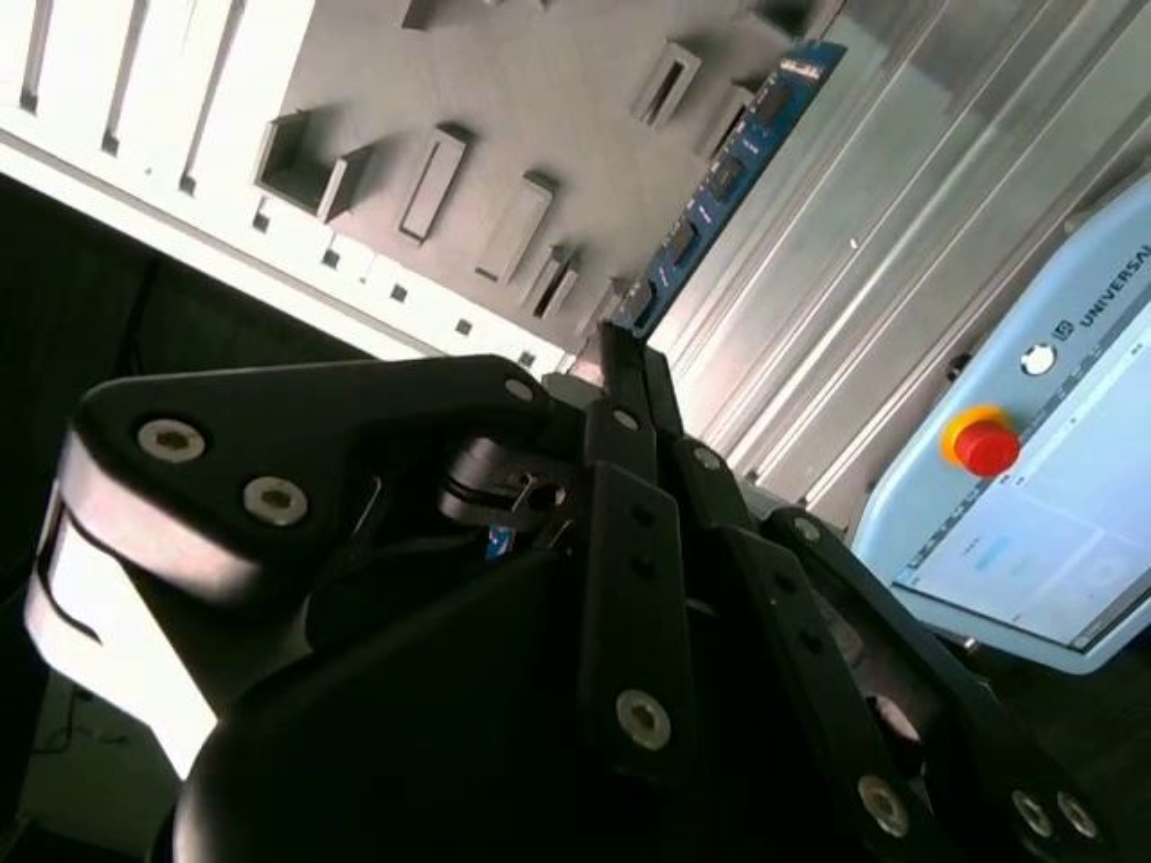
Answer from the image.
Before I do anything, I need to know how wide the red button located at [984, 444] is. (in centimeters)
about 2.8 centimeters
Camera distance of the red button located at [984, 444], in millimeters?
about 361 millimeters
